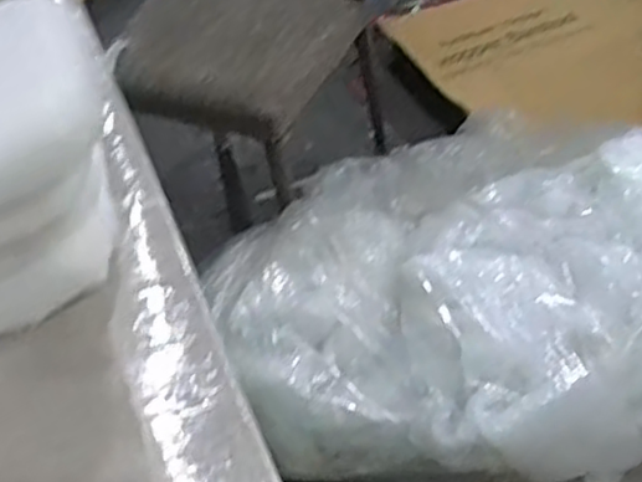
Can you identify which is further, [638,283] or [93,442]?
[638,283]

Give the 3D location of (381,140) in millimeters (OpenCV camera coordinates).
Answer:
(148, -242, 2076)

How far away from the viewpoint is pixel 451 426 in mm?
1279

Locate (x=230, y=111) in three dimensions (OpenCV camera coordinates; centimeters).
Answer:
(-16.6, -23.8, 157.0)

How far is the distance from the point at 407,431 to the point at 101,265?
653 mm

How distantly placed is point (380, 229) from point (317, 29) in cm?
42.7

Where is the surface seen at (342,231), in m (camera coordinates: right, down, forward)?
(0.039, -0.017, 1.569)

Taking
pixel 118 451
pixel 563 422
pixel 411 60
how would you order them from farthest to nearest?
pixel 411 60 > pixel 563 422 > pixel 118 451

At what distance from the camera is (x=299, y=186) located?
175.1 centimetres

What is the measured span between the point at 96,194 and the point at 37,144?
13.5 centimetres

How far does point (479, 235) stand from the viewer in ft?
4.711

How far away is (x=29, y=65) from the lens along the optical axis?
2.266 ft

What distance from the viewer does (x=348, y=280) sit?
148.2cm

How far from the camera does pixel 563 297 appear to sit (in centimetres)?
129.9

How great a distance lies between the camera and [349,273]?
1491 mm

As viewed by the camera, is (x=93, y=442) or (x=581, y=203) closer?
(x=93, y=442)

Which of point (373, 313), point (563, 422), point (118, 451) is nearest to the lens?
point (118, 451)

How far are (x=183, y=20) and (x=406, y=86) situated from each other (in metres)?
0.755

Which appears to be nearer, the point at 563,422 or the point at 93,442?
the point at 93,442

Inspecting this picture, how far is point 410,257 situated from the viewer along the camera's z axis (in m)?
1.499

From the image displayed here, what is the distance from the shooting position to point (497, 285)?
52.86 inches

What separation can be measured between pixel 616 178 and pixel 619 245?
0.132 metres

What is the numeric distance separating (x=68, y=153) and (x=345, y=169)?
1089 mm
